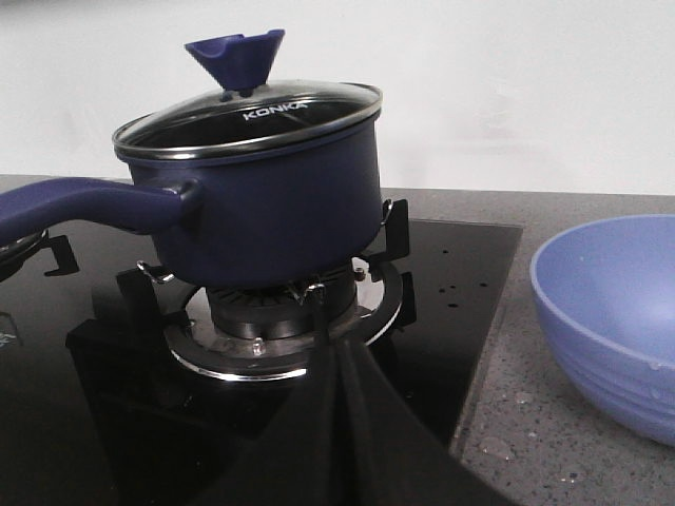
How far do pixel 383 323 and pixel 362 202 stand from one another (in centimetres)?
8.6

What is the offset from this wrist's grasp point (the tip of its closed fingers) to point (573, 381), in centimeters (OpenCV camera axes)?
(11.0, 3.4, 13.1)

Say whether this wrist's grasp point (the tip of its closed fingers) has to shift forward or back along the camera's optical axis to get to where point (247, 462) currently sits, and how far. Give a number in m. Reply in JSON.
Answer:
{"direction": "back", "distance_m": 0.046}

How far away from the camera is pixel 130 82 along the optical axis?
0.698 meters

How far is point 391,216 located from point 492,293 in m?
0.094

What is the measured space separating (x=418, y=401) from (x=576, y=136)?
0.355 meters

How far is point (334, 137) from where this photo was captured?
0.280m

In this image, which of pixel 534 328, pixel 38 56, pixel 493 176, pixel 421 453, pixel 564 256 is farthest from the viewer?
pixel 38 56

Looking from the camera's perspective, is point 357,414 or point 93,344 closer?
point 357,414

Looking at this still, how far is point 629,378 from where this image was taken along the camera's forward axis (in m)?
0.216

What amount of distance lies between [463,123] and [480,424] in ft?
1.183

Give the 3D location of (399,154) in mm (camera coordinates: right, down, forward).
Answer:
(66, -102, 597)

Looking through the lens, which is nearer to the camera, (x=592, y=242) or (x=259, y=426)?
(x=259, y=426)

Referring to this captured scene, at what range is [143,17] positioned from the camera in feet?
2.113

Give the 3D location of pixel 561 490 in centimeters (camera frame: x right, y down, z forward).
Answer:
(9.9, 11.2, 23.4)

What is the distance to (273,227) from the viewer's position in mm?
284

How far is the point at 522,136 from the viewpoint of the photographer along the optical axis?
0.536 metres

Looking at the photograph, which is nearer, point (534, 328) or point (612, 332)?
point (612, 332)

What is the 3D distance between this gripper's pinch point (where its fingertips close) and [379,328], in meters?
0.229

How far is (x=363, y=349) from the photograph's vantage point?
0.109 meters

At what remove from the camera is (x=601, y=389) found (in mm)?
229

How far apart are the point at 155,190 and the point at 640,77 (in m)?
0.443

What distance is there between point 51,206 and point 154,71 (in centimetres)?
52.6

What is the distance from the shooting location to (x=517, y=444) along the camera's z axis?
260 mm

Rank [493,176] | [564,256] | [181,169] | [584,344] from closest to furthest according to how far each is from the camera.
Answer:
[584,344] < [181,169] < [564,256] < [493,176]

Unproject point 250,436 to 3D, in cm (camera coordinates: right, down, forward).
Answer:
(-4.9, 10.5, 28.0)

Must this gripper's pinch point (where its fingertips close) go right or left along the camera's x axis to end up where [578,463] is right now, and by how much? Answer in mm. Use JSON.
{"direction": "right", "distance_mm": 111}
